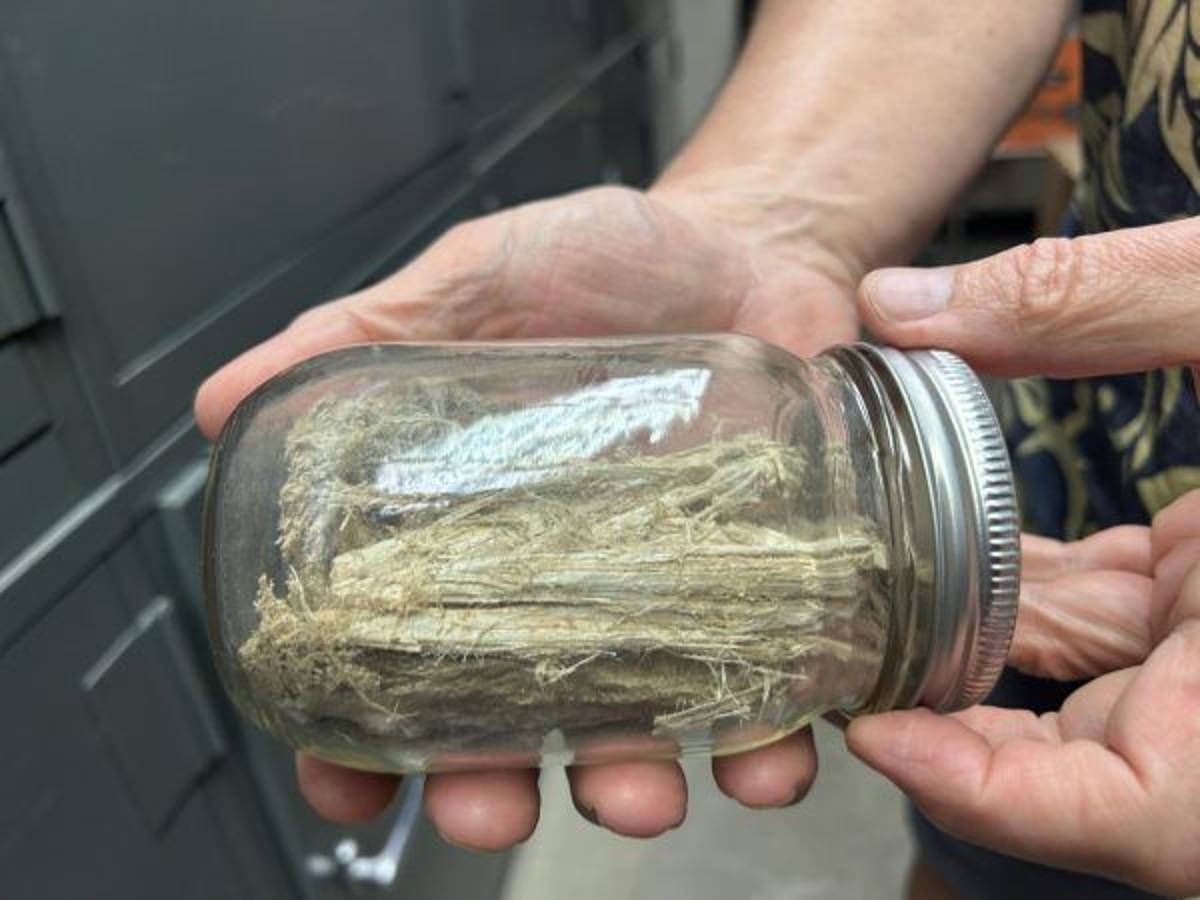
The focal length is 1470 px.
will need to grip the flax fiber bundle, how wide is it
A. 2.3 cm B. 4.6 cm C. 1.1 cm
B
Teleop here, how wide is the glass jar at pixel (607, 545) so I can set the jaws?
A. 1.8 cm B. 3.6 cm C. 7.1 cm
C
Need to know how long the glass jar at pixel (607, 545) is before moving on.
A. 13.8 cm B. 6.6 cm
A
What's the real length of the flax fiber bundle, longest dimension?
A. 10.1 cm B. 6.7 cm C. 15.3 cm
A
